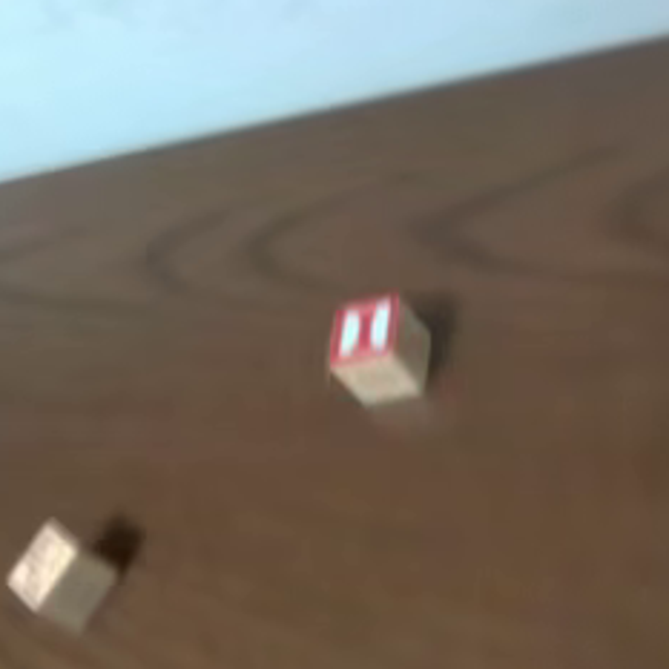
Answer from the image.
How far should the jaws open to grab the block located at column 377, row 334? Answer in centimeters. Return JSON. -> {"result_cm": 4.0}
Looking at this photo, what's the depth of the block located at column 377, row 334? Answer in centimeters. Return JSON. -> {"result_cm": 37.2}
